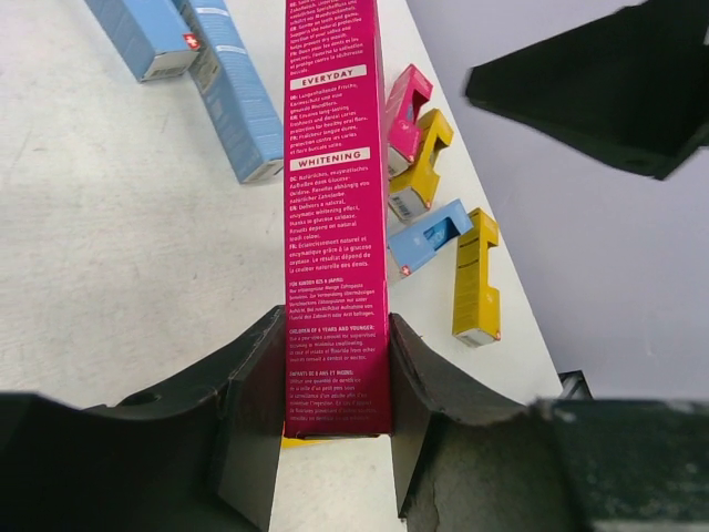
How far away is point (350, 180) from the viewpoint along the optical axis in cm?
14.1

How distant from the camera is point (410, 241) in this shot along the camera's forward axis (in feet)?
1.297

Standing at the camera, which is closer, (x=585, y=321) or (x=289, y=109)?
(x=289, y=109)

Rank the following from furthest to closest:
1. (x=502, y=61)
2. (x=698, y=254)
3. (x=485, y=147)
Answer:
(x=485, y=147)
(x=698, y=254)
(x=502, y=61)

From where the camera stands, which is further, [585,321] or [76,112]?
[585,321]

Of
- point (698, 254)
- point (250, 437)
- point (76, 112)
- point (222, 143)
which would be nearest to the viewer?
point (250, 437)

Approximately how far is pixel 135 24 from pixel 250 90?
0.259ft

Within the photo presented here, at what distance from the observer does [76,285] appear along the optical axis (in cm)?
23.2

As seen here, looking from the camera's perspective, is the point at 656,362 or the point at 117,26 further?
the point at 656,362

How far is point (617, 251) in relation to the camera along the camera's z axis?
1.890ft

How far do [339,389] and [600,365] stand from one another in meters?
0.618

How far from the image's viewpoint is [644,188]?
1.778ft

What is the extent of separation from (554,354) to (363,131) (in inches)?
24.47

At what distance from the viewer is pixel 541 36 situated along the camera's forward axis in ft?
1.917

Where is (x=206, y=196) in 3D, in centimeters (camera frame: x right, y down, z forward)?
(-10.2, -5.2, 30.3)

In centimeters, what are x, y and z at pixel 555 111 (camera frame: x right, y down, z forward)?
(7.7, -6.1, 16.4)

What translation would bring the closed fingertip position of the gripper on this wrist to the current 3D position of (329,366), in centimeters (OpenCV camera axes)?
(-0.2, 1.1, -2.0)

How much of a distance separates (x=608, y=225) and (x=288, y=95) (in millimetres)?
560

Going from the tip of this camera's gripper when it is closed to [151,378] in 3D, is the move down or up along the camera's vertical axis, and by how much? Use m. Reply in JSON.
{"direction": "down", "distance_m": 0.043}

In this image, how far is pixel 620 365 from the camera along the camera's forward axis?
602mm

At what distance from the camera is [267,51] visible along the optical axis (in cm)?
39.3

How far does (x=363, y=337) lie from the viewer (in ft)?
0.422

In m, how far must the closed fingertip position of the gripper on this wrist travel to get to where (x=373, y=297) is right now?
0.024

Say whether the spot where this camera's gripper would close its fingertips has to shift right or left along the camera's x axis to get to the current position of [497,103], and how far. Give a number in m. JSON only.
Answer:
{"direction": "right", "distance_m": 0.062}

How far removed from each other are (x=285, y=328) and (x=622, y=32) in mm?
166

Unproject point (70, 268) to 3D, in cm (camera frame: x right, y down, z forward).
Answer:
(-15.1, -0.1, 23.2)
